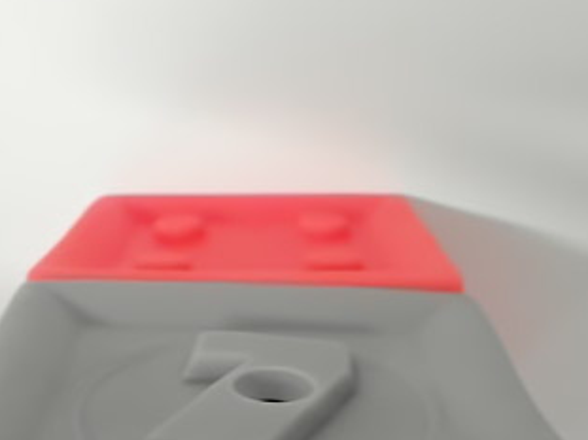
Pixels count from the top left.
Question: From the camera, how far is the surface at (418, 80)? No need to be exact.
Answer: Approximately 0.16 m.

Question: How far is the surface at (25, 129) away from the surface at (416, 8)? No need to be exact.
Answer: About 0.07 m apart.

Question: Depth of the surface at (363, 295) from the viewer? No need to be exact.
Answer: The camera is 0.11 m from the surface at (363, 295).

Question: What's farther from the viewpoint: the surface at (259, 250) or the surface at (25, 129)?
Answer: Farther: the surface at (25, 129)

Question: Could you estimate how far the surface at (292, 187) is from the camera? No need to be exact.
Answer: I'd say 0.17 m.

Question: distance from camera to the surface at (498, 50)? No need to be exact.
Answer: 0.16 m or so.

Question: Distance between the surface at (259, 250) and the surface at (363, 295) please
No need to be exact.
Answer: That's roughly 0.03 m.

